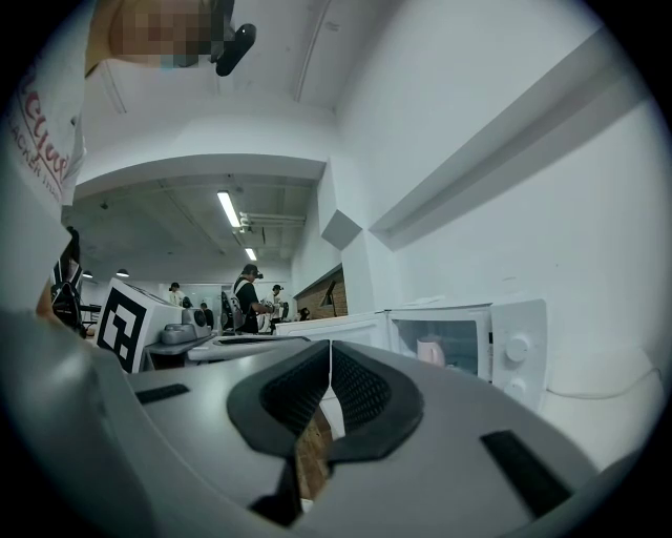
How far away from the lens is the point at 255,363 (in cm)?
7.1

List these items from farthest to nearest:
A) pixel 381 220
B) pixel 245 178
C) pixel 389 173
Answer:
pixel 245 178
pixel 381 220
pixel 389 173

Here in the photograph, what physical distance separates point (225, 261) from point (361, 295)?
18.710ft

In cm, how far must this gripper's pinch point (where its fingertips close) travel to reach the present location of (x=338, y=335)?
39.8

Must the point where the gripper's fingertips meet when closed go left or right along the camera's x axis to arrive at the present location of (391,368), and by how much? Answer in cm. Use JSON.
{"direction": "right", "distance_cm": 3.5}

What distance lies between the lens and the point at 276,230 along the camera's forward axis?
4.34m

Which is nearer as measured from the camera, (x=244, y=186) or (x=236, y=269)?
(x=244, y=186)

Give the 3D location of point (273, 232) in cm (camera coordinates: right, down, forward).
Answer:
(-179.0, -91.3, 440.7)

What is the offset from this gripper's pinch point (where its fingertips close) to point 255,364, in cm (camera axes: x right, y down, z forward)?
(-3.4, -0.1, -3.7)

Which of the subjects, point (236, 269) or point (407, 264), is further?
point (236, 269)

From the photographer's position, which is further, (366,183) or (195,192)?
(195,192)

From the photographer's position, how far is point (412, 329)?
54.3 cm

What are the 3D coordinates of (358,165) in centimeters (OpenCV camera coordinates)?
(17.3, -72.6, 105.5)

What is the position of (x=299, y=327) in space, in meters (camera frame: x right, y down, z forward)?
(-0.102, 0.183, 0.436)

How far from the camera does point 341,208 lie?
0.98 meters

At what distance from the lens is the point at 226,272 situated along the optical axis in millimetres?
4914

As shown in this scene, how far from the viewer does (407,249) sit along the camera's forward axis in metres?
0.88

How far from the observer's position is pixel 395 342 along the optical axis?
500 millimetres

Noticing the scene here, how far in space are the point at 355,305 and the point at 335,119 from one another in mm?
1969

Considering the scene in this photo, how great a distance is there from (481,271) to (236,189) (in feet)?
10.48

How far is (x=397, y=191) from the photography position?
2.332ft

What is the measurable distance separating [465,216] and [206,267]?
21.537 feet

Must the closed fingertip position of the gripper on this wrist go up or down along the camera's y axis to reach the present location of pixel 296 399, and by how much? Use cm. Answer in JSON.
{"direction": "down", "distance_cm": 2.0}

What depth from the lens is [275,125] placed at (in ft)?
3.71

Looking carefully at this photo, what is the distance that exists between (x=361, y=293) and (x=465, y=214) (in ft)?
2.38

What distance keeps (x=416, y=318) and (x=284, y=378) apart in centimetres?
43.8

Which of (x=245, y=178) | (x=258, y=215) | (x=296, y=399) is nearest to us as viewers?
(x=296, y=399)
